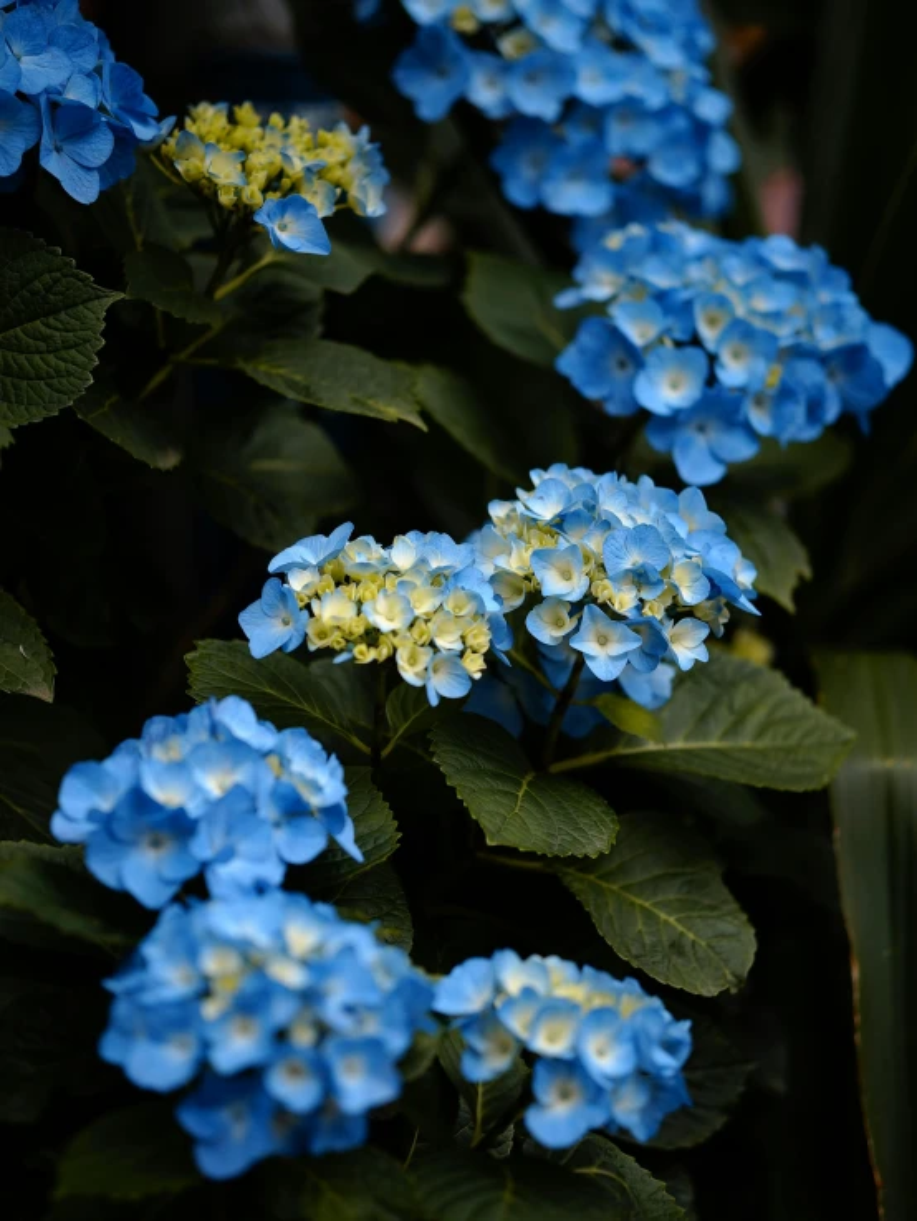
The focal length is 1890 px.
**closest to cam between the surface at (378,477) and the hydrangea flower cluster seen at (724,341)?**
the hydrangea flower cluster seen at (724,341)

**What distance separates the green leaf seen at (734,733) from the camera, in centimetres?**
76.3 cm

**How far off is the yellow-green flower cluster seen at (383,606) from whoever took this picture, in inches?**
24.8 in

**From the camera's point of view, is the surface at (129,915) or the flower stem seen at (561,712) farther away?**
the flower stem seen at (561,712)

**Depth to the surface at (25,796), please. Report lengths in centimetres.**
71.8 cm

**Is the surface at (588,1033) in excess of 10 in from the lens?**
yes

